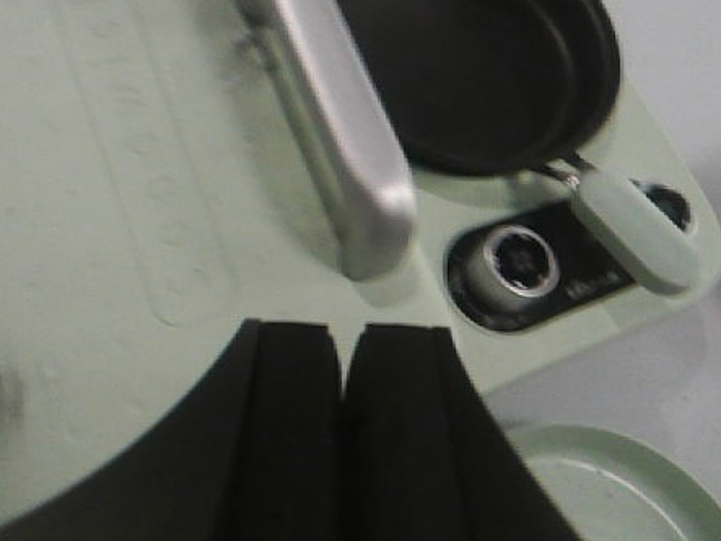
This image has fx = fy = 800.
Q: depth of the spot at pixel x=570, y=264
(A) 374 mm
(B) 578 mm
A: (A)
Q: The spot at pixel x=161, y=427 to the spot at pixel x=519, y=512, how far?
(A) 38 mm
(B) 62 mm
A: (A)
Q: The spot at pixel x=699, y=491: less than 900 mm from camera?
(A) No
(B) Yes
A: (B)
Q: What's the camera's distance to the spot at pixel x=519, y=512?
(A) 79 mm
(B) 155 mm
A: (A)
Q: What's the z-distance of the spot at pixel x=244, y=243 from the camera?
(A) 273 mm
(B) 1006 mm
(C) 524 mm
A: (A)
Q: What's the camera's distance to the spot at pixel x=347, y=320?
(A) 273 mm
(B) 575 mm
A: (A)
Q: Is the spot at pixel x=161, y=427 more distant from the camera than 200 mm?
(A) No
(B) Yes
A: (A)
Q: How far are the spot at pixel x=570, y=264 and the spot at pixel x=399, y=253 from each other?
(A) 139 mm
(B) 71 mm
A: (A)
